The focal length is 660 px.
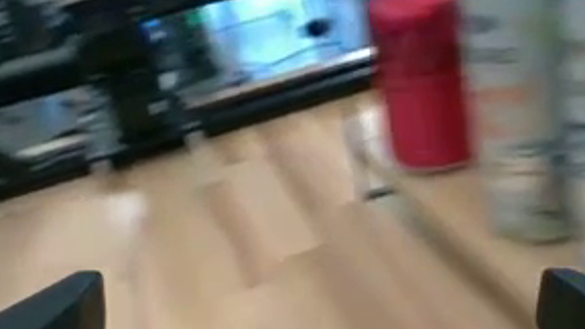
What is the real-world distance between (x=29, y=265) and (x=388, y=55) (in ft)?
1.142

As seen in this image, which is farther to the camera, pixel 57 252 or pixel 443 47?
pixel 57 252

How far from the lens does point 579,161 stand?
25.6cm

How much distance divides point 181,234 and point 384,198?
16.7 cm

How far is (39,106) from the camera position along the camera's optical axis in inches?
44.90

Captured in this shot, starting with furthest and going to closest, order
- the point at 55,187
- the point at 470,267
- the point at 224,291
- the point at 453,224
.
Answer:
the point at 55,187 > the point at 224,291 > the point at 470,267 > the point at 453,224

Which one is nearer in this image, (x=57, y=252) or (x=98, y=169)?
(x=57, y=252)

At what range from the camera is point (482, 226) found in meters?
0.367

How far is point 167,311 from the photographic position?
43.4 centimetres

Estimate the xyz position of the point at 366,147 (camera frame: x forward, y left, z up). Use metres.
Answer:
(0.502, -0.055, 0.013)

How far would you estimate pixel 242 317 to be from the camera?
16.19 inches

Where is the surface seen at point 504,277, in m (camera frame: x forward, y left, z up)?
(0.324, -0.103, -0.055)

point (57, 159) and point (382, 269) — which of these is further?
point (57, 159)

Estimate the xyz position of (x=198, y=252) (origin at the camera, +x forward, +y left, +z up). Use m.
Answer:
(0.501, 0.073, -0.068)

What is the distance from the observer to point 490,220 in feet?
1.175

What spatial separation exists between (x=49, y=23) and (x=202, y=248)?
209 millimetres

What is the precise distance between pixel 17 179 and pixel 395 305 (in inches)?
19.11

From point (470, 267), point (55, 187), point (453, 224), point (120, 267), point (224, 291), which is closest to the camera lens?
point (453, 224)

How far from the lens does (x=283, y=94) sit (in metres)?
0.783

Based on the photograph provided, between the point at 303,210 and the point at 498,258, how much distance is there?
0.218 metres

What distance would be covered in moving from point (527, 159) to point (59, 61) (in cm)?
95.5

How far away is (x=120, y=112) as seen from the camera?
72.5 centimetres

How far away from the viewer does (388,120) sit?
432mm
